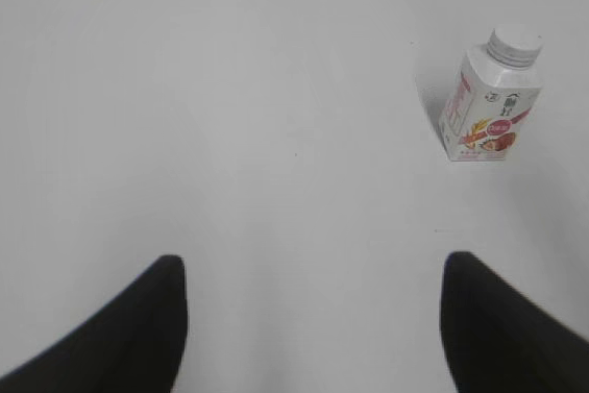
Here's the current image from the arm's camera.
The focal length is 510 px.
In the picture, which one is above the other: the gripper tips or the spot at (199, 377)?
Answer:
The gripper tips
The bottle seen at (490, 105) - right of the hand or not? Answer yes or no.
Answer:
Yes
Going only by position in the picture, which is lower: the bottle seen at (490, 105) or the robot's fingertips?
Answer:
The robot's fingertips
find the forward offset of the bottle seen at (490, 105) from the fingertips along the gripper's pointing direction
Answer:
~10.4 inches
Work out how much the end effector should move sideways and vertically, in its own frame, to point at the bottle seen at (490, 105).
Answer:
5.2 inches to the right, 1.3 inches down
